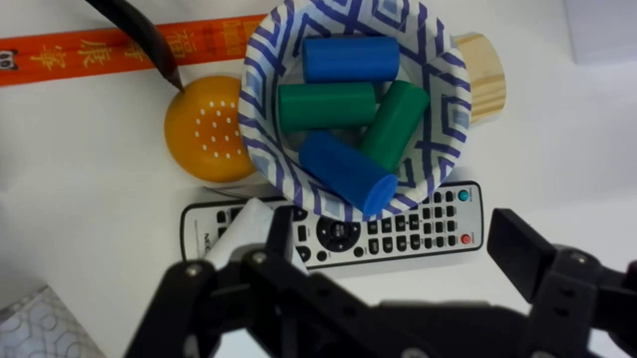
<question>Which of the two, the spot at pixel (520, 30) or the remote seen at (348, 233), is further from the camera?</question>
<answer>The spot at pixel (520, 30).</answer>
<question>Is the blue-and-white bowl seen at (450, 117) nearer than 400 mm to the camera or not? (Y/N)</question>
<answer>Y.</answer>
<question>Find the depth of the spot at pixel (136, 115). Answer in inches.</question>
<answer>9.5 in.</answer>
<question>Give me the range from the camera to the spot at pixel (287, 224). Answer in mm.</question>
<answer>139 mm.</answer>
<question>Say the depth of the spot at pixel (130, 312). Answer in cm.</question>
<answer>25.0 cm.</answer>
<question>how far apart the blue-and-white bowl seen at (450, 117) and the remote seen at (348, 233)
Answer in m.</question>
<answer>0.100 m.</answer>
